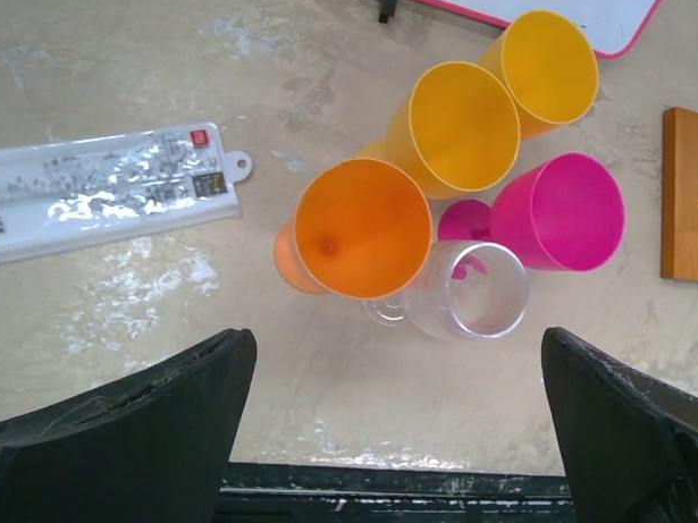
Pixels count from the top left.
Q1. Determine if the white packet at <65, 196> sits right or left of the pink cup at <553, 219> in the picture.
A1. left

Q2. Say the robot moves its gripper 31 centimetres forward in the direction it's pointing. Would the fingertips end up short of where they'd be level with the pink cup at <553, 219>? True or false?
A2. false

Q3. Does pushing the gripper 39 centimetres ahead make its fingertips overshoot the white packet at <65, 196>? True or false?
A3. true

